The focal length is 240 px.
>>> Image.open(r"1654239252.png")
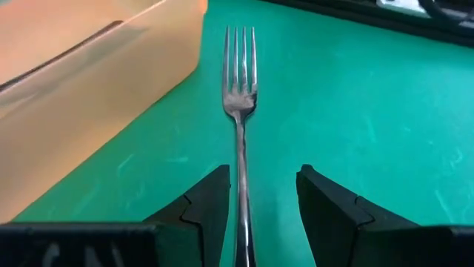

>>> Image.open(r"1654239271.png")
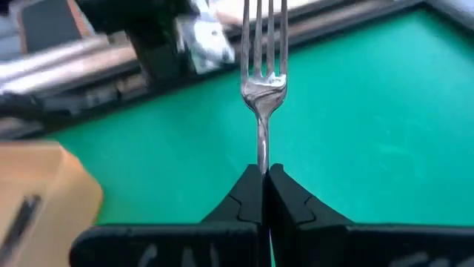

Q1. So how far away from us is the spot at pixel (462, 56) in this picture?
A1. Approximately 28.1 centimetres.

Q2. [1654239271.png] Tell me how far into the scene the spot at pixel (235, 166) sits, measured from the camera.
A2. Depth: 23.7 centimetres.

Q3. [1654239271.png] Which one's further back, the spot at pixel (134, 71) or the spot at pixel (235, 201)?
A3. I think the spot at pixel (134, 71).

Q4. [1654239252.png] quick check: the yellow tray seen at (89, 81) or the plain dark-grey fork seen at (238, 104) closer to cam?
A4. The yellow tray is nearer.

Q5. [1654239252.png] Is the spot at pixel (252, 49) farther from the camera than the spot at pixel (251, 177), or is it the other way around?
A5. The spot at pixel (252, 49), by depth.

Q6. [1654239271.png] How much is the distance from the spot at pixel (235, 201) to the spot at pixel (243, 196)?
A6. Somewhere around 0.4 centimetres.

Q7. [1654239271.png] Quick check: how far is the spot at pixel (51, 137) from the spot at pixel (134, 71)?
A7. Around 12.5 centimetres, point to point.

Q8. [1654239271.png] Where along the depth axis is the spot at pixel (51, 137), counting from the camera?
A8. Depth: 28.3 centimetres.

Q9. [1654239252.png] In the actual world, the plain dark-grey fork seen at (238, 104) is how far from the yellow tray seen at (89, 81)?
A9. roughly 9.1 centimetres

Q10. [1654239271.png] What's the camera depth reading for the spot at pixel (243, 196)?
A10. 7.2 centimetres or so.

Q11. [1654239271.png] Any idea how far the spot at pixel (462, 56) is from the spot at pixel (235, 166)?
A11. 29.9 centimetres

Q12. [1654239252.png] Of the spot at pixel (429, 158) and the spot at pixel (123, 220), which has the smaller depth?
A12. The spot at pixel (123, 220) is closest.

